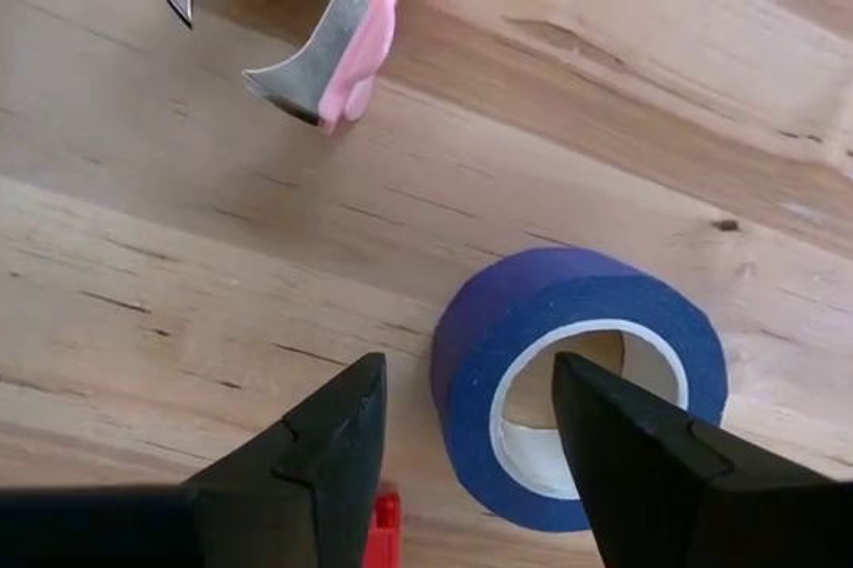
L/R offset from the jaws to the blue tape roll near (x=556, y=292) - right 1.3 centimeters
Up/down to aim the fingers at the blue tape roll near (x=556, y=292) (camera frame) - up
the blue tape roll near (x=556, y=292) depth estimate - 9.4 centimeters
